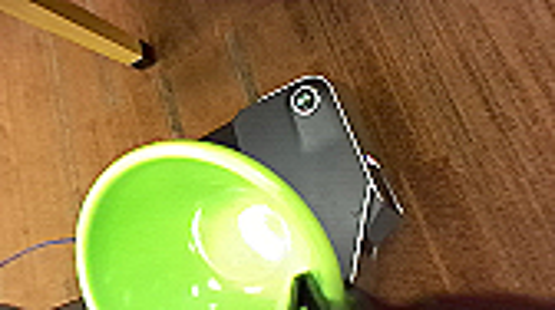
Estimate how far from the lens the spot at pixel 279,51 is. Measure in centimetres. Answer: 91.2
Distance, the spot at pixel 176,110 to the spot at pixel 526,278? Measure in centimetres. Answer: 108.4
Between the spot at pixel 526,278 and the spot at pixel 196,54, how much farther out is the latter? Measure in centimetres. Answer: 40.5
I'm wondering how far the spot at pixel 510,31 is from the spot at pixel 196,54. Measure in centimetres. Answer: 89.6
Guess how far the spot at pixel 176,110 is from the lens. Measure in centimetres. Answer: 107.2
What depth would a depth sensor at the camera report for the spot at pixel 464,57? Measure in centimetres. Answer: 71.1
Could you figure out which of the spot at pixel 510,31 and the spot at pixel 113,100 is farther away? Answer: spot at pixel 113,100
